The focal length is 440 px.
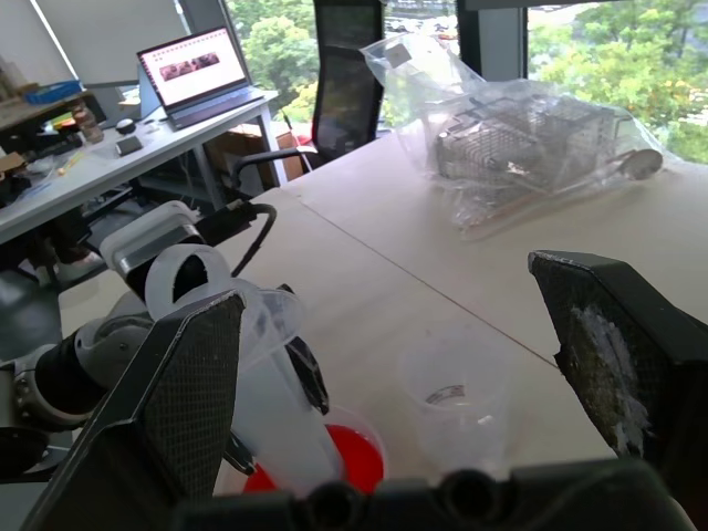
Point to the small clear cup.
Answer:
(454, 391)

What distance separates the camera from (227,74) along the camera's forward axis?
171.5 cm

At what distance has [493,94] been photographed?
63.8 cm

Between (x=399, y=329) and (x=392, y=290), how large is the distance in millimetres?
67

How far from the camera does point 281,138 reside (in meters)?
1.826

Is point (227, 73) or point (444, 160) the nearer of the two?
point (444, 160)

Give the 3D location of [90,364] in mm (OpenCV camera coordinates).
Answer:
(-179, 70, 298)

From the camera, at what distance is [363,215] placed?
0.660m

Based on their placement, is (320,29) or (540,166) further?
(320,29)

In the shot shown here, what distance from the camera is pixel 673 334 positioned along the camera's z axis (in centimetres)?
6.0

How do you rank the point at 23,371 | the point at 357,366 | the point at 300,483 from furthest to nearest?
the point at 357,366, the point at 23,371, the point at 300,483

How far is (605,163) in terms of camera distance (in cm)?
53.6

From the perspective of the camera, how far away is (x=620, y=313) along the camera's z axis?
0.220ft

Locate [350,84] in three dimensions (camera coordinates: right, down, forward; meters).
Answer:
(0.001, -0.481, 1.171)

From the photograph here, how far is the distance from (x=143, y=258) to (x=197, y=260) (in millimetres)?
25

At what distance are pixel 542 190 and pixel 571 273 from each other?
0.497 meters

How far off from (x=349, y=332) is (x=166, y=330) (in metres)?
0.389

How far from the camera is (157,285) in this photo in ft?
0.658
